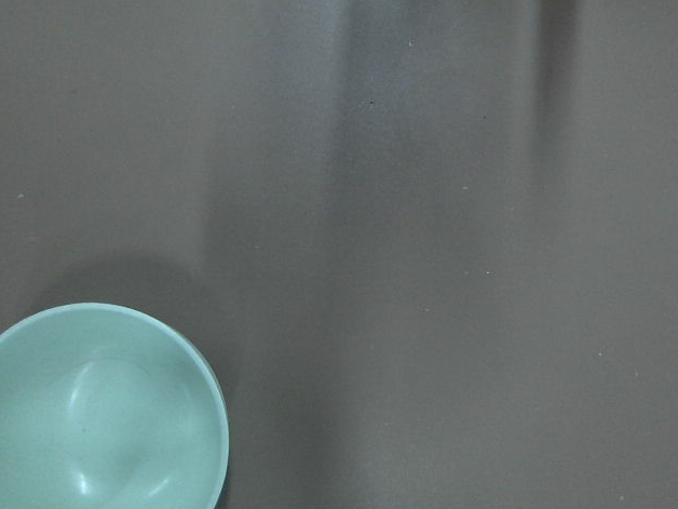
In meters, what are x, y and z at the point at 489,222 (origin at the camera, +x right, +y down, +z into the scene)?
(0.091, -0.020, 0.303)

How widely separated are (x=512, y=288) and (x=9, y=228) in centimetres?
30.5

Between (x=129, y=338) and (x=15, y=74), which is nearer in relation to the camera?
(x=129, y=338)

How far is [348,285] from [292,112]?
0.365ft

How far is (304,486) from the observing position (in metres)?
0.292

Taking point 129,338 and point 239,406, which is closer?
point 129,338

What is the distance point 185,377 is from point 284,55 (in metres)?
0.201

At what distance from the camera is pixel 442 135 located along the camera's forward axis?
306 mm

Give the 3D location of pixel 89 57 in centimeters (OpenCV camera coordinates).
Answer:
(-15.4, -12.1, 30.8)

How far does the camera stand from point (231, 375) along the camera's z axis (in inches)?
11.67

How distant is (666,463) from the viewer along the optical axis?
0.294m

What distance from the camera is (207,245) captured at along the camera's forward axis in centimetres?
30.1

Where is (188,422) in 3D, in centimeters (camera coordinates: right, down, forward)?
(-8.7, 9.6, 28.8)

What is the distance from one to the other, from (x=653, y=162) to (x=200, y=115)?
280 millimetres

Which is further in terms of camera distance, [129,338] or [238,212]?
[238,212]

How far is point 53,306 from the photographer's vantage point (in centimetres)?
29.9

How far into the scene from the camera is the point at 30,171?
0.303 metres

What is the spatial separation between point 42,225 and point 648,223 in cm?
36.7

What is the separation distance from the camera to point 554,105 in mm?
307

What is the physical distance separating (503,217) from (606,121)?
88 mm

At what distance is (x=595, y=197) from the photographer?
30.4cm
